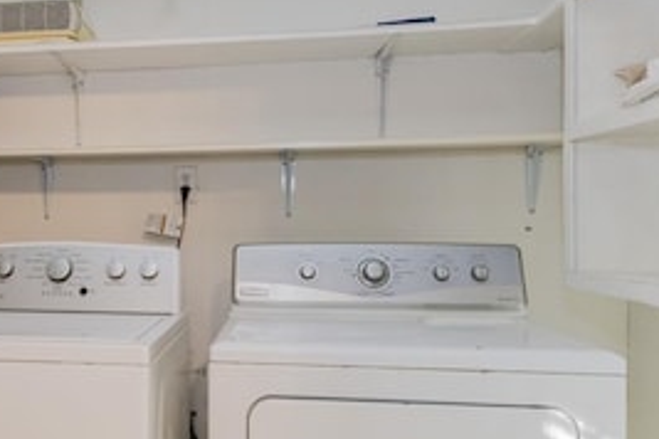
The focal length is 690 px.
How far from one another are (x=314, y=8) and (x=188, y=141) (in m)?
0.57

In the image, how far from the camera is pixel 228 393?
4.34 ft

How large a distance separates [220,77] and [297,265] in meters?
0.70

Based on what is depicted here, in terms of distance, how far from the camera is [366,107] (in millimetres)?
2203

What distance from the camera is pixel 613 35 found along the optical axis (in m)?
1.80

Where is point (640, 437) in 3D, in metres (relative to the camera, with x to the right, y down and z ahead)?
(0.78, 0.58, 2.08)

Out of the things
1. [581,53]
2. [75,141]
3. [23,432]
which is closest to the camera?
[23,432]

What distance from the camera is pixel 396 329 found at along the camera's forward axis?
5.39ft

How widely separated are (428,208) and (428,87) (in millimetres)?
368

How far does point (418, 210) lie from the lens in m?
2.21

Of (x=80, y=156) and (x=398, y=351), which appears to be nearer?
(x=398, y=351)

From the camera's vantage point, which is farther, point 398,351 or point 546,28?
point 546,28

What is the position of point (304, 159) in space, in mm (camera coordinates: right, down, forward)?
(-91, -188, 2179)

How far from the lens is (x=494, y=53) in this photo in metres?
2.24

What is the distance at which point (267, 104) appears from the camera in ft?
7.18

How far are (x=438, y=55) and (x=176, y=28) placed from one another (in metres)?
0.81

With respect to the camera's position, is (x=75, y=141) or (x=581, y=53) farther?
(x=75, y=141)

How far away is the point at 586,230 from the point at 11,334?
4.44ft

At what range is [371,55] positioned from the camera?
217 cm

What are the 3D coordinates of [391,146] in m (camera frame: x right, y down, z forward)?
(0.15, -0.20, 2.02)

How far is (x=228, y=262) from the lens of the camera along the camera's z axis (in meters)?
2.15

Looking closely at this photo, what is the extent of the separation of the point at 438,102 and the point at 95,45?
105 centimetres

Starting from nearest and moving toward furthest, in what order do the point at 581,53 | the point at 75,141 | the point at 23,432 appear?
the point at 23,432 → the point at 581,53 → the point at 75,141
